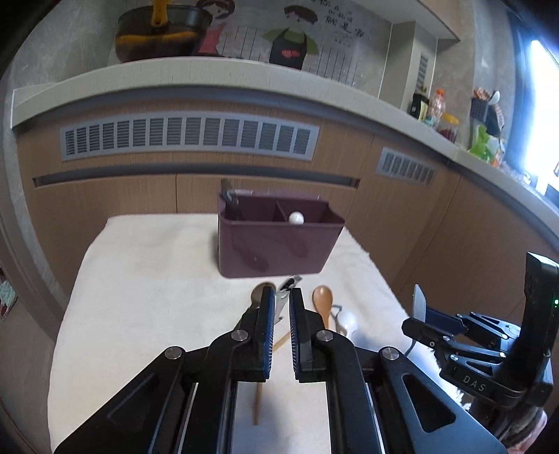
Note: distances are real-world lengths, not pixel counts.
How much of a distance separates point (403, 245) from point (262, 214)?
64.4 centimetres

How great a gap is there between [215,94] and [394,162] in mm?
479

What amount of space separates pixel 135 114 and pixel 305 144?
1.170 ft

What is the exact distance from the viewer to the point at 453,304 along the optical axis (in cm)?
56.0

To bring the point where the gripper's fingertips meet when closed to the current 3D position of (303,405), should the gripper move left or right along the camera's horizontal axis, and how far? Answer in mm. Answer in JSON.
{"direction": "right", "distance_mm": 25}

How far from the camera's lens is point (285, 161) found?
0.44 metres

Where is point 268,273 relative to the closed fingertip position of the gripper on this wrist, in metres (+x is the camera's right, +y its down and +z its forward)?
(-0.018, 0.024, 0.202)

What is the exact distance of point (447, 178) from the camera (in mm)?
593

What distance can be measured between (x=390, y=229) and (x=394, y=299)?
393 millimetres

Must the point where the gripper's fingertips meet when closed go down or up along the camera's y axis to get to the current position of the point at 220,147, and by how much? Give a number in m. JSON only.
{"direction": "up", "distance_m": 0.208}

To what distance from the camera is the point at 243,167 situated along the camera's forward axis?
43.1 cm

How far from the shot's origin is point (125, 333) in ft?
0.65

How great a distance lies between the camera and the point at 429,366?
21.7 centimetres

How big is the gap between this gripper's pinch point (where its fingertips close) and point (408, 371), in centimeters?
9.1

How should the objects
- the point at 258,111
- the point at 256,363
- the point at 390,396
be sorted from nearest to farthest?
the point at 390,396, the point at 256,363, the point at 258,111

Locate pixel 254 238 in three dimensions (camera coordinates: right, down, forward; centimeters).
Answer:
(-3.3, 0.3, 28.1)

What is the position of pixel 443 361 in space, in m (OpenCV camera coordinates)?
(0.124, 0.095, 0.107)

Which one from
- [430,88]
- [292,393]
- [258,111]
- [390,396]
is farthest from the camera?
[430,88]

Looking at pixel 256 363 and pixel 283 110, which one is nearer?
pixel 256 363

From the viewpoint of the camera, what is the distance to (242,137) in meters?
0.39

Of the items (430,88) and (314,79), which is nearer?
(314,79)

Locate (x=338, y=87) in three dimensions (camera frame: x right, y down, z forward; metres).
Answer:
(0.117, -0.297, 0.345)

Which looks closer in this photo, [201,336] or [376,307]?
[201,336]

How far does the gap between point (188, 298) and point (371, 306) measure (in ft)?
0.91

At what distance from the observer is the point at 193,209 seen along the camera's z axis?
0.45 meters

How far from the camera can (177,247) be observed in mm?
347

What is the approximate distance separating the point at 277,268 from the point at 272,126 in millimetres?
274
